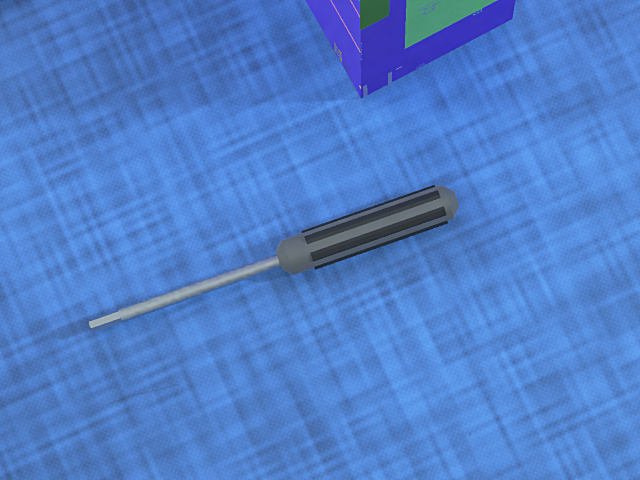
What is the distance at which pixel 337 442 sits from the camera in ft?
2.958

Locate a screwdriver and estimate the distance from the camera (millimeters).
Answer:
(318, 246), 904 millimeters

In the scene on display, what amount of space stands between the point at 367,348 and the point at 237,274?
4.7 cm

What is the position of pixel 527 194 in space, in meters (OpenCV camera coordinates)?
(0.066, -0.015, 0.919)

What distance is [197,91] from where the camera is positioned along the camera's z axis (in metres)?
0.928

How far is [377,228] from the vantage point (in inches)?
35.62

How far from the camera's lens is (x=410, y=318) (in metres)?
0.910

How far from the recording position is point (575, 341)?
90.8cm

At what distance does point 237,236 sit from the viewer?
0.917 m

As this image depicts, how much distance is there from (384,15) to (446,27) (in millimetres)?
51

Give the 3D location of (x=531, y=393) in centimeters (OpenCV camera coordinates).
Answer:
(6.7, 4.8, 90.4)

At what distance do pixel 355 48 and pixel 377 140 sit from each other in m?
0.050

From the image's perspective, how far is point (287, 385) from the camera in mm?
906

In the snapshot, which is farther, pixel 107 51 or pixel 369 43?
pixel 107 51

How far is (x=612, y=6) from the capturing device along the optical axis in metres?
0.933

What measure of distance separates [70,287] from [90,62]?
75 millimetres

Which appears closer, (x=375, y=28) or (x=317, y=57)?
(x=375, y=28)
